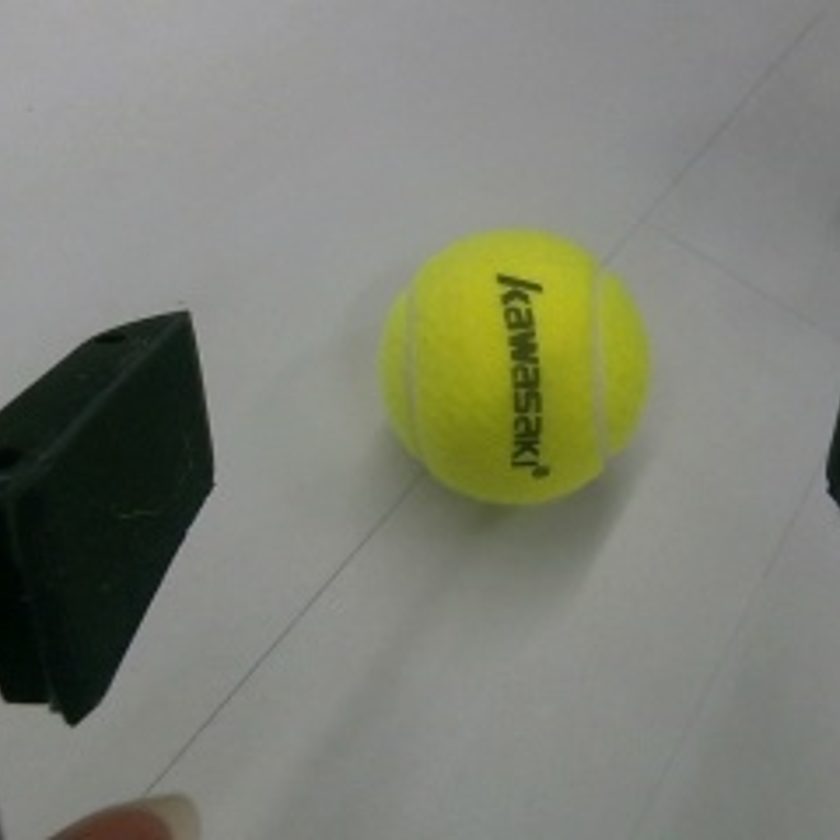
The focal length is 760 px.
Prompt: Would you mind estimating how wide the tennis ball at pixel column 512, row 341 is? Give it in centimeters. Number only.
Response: 6.2

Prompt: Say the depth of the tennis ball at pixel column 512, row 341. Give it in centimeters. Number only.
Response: 16.0

